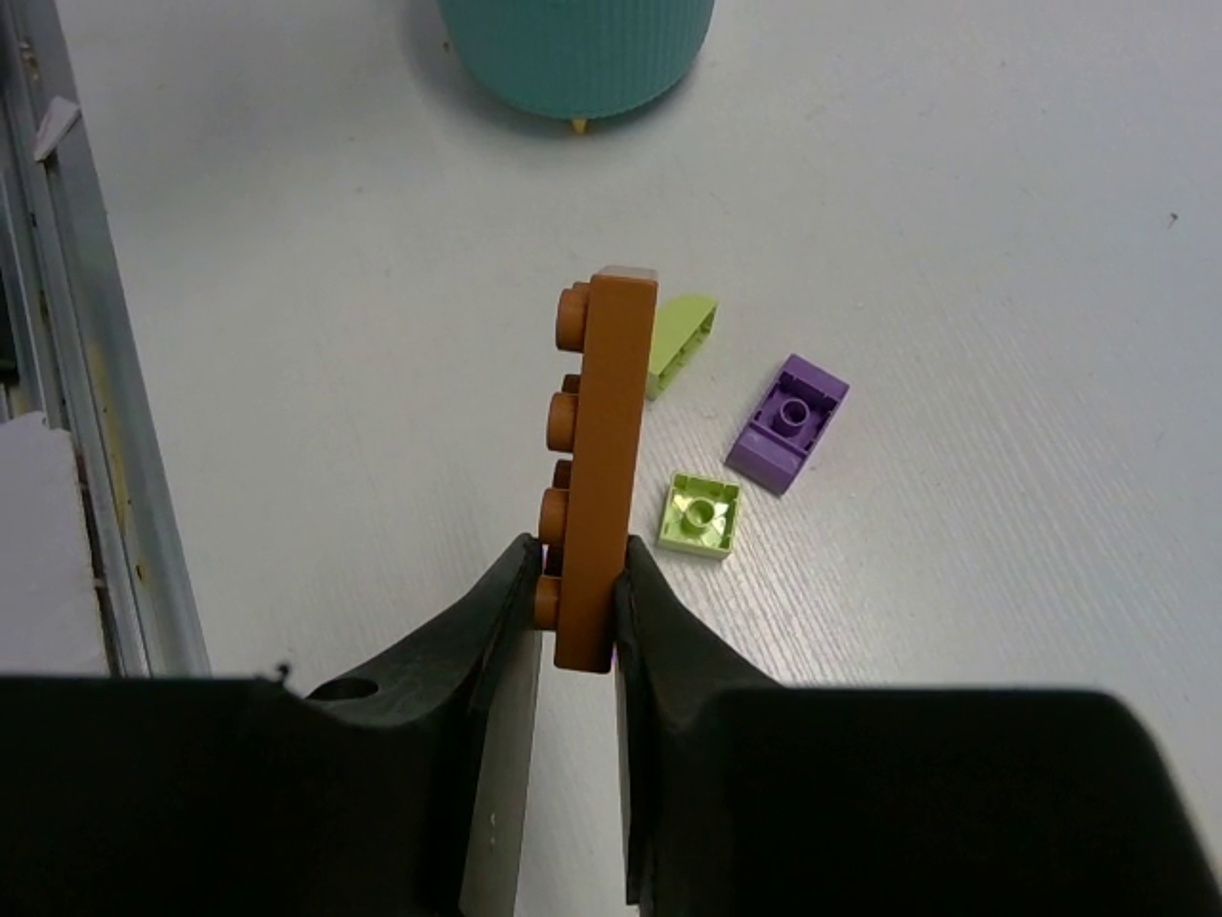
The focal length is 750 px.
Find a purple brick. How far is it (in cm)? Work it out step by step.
Pixel: (787, 425)
Endpoints: (754, 479), (819, 369)
Span in pixels = √((819 - 754)² + (479 - 369)²) = 128 px
True span ≈ 6.0 cm
Distance from the camera = focal length × true span / span in pixels = 750 × 6.0 / 128 = 35.2 cm
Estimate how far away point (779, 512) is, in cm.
35.0
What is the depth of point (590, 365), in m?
0.11
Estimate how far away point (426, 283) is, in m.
0.39
